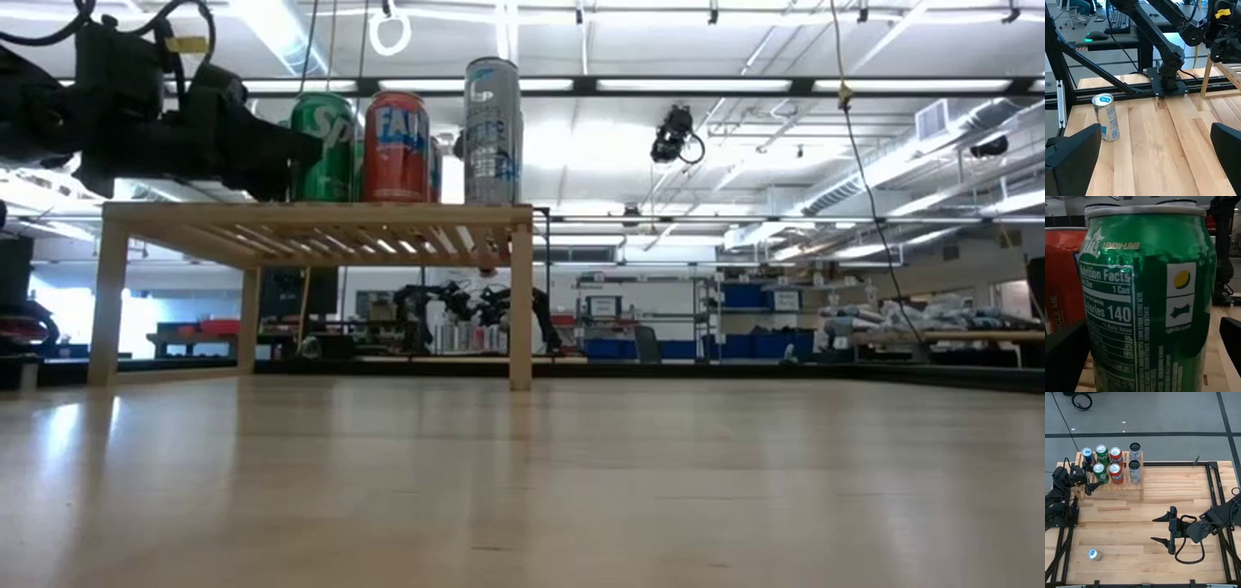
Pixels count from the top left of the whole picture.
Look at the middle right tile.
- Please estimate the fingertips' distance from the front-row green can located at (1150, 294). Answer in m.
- Something like 0.048 metres.
